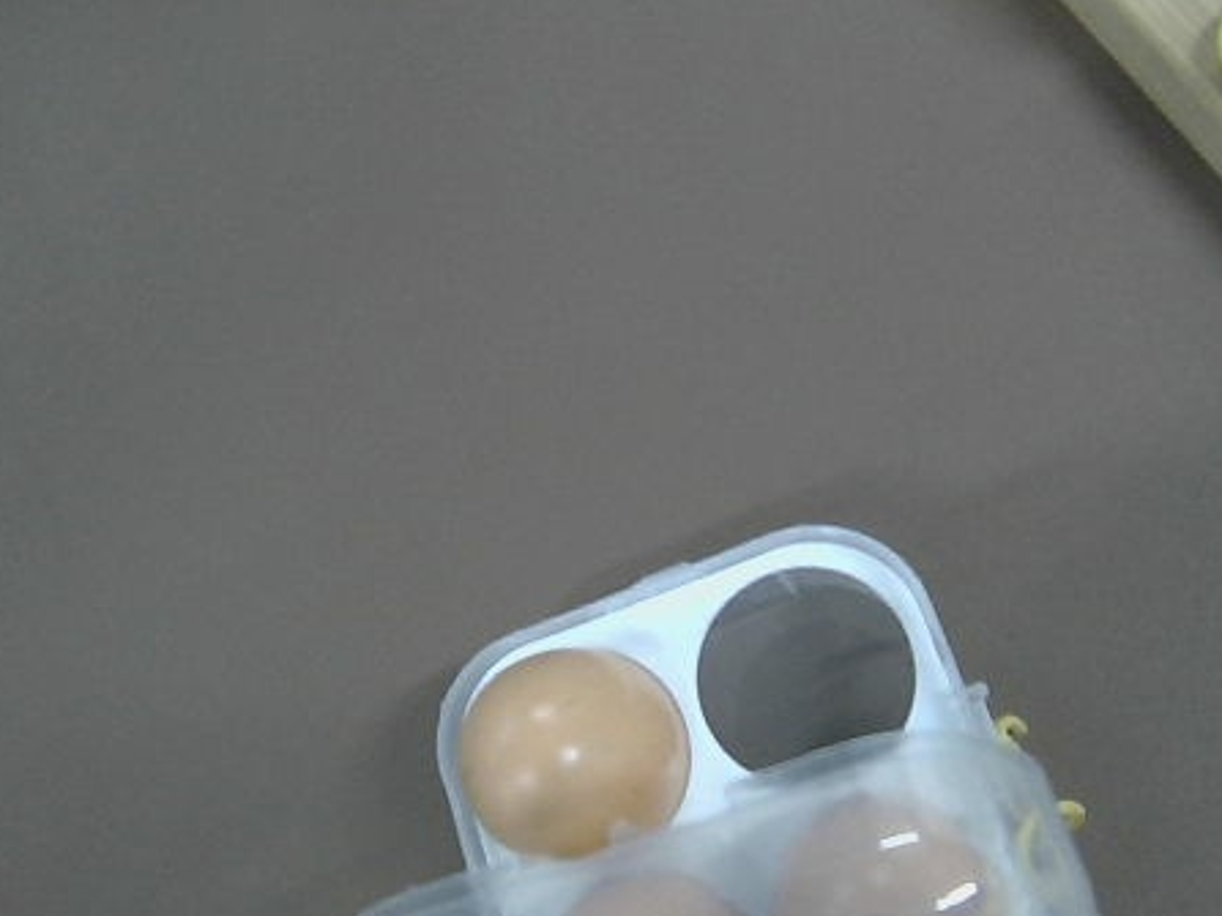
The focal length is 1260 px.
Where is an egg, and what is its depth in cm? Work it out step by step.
Position in the image: (572, 736)
Edge pixels: (463, 786), (678, 715)
Apparent span = √((678 - 463)² + (786 - 715)²) = 226 px
Physical span ≈ 4.3 cm
Depth = focal length · physical span / apparent span = 1260 · 4.3 / 226 = 24.0 cm
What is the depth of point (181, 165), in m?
0.347
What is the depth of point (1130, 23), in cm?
27.0
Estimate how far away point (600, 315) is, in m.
0.306
